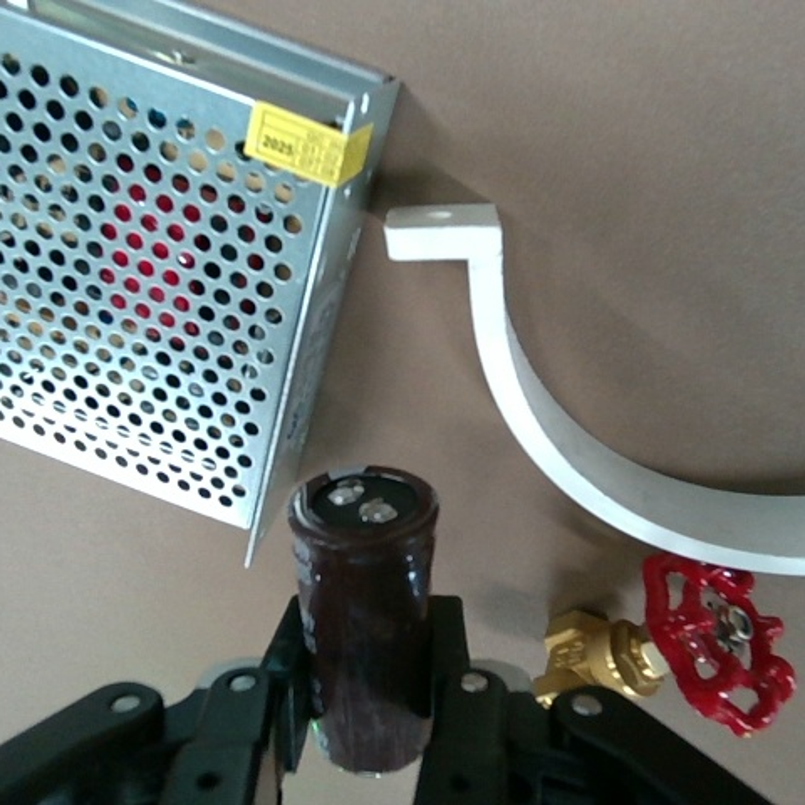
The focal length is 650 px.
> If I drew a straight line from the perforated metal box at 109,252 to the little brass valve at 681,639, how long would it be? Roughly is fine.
Straight line: 7 in.
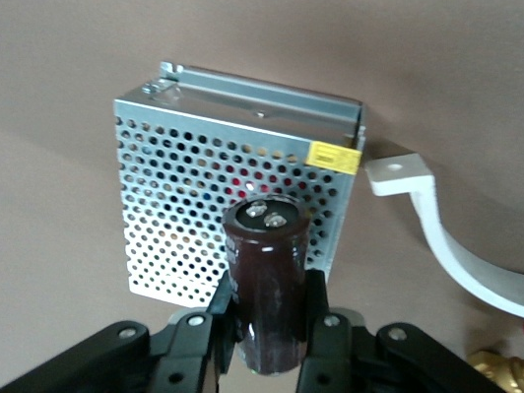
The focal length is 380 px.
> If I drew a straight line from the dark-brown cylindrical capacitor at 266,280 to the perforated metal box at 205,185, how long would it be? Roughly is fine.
Straight line: 2 in.
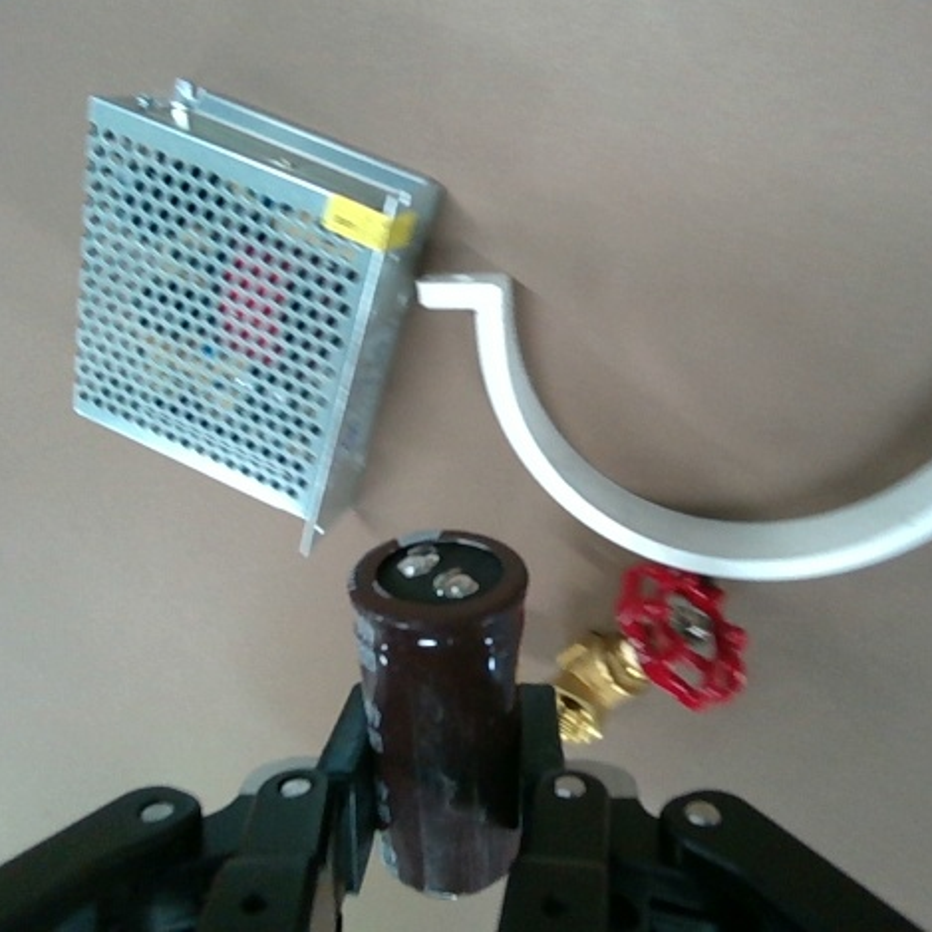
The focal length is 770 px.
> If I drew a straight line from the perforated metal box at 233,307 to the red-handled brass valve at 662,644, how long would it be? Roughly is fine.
Straight line: 7 in.
